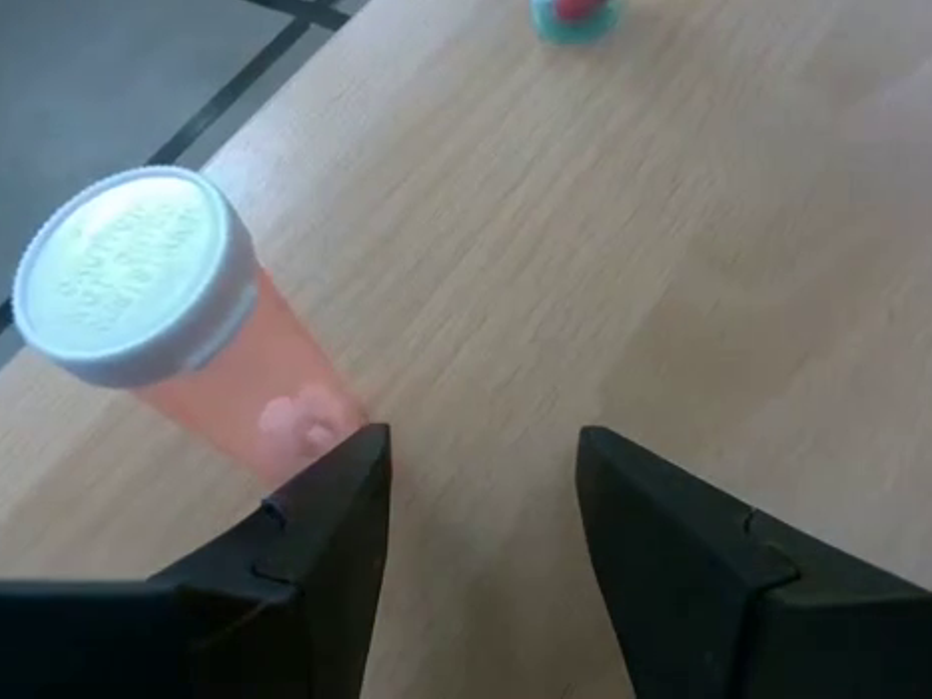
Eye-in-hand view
The up/down offset of the pink bottle at <184, 328> from the tool axis, in the gripper's own frame, is 3 cm up.
In this image, the pink bottle at <184, 328> sits on the gripper's left.
